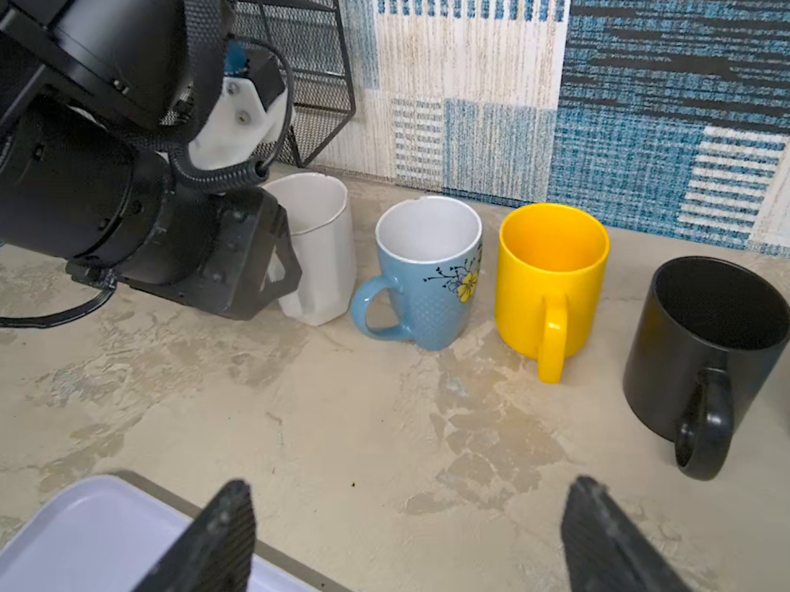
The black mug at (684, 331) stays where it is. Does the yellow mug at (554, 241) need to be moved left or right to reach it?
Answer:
right
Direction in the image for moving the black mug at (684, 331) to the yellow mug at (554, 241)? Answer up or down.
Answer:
up
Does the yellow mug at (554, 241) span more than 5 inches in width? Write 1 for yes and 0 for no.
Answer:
0
